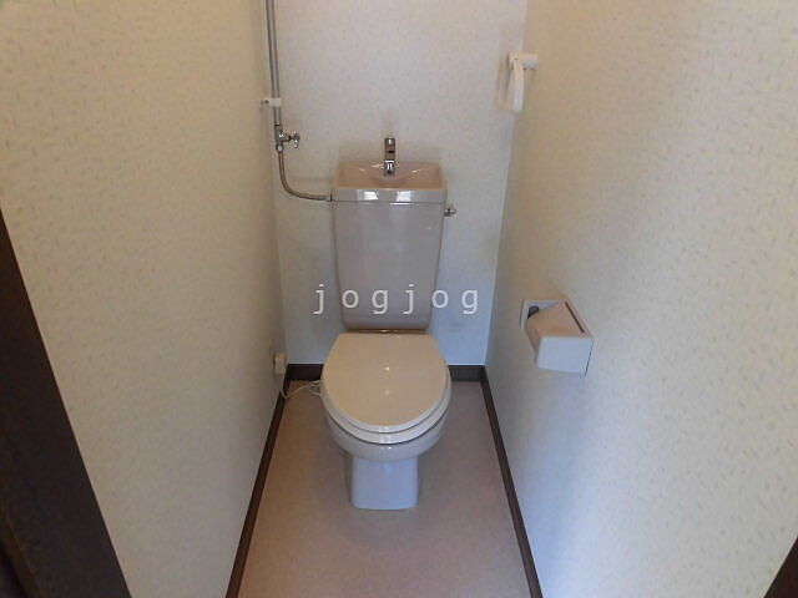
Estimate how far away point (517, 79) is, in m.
1.453
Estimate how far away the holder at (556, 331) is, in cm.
115.1
